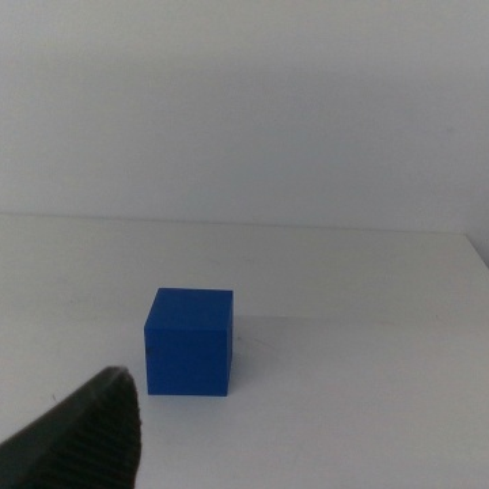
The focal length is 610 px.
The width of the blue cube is 5.2 cm.
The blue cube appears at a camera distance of 37.4 cm.
